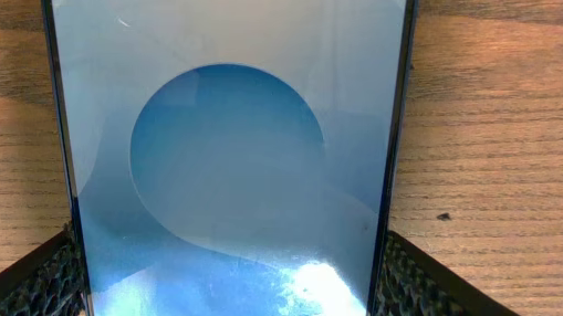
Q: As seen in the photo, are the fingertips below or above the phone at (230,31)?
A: below
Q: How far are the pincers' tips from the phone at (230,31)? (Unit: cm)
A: 5.8
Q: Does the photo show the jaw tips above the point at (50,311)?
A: yes
